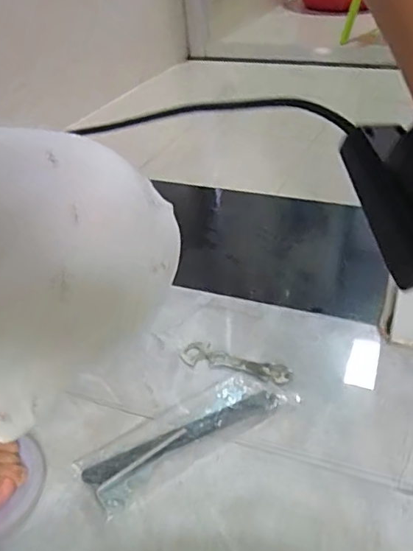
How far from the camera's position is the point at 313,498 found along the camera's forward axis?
0.459 meters

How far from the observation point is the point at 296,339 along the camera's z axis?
24.81 inches

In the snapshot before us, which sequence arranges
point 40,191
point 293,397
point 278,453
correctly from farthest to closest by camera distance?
point 293,397
point 278,453
point 40,191

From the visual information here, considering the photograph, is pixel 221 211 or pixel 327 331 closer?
pixel 327 331

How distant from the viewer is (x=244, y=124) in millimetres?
1227

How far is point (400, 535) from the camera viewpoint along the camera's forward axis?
16.66 inches

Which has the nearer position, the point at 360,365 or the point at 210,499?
the point at 210,499

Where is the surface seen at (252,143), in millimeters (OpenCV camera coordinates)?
(108, -305, 1217)

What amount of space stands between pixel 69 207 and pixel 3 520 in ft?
1.079

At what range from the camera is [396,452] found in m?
0.481

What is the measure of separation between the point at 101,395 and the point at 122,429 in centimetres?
5.7

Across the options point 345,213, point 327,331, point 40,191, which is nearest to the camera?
point 40,191

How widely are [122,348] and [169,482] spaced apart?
0.198 metres

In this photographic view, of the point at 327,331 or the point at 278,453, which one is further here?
the point at 327,331

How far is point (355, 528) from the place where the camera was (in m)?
0.432

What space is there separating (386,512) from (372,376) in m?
0.155

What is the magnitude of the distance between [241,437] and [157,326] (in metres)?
0.198

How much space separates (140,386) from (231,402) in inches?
4.21

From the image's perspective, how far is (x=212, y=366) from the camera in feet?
1.973

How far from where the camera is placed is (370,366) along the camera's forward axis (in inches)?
22.49

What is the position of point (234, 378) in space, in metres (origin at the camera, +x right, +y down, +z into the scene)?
(0.031, 0.114, 0.580)

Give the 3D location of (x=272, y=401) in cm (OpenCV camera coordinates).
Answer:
(6.9, 13.1, 54.7)

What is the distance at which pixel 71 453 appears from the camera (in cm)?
51.6
